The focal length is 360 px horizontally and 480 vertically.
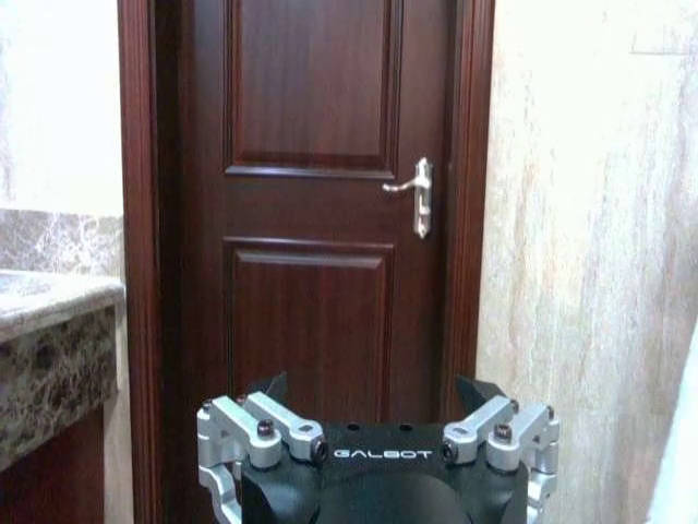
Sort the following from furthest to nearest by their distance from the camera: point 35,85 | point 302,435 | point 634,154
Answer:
point 35,85
point 634,154
point 302,435

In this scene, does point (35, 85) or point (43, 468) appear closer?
point (43, 468)

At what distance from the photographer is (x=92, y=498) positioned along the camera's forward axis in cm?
84.5

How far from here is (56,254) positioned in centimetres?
80.2

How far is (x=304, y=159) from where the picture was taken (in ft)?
2.864

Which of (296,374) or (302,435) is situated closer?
(302,435)

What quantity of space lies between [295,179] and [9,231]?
0.651 meters

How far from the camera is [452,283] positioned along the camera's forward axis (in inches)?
30.60

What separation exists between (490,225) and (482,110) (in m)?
0.182

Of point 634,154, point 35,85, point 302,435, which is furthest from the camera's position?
point 35,85

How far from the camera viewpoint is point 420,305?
2.876ft

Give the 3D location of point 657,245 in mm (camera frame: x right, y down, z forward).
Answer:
(642, -36, 742)

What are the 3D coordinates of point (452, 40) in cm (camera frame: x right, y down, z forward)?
(22.5, -38.8, 80.4)

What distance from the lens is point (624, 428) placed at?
754 mm

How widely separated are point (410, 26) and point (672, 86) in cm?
55.4

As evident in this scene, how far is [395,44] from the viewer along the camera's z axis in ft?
2.746

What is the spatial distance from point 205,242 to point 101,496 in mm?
525

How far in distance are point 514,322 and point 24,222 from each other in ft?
3.651

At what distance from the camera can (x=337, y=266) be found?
0.888 m

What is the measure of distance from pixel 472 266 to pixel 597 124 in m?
0.343

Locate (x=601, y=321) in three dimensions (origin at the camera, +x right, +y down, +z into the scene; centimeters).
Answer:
(53.3, 8.7, 75.5)

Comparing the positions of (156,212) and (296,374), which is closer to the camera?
(156,212)

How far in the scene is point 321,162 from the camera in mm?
871
